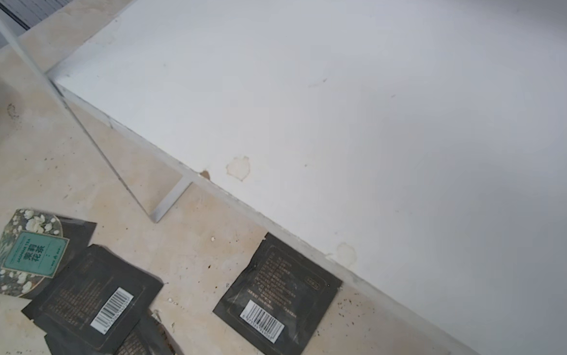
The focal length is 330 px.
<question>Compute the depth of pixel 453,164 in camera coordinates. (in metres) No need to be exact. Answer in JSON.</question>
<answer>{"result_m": 0.14}</answer>
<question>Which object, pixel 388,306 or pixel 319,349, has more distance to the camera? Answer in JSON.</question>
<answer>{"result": "pixel 319,349"}</answer>
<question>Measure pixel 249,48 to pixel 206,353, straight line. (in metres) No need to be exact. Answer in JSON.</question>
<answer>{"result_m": 0.21}</answer>
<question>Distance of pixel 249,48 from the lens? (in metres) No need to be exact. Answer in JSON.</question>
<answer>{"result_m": 0.18}</answer>
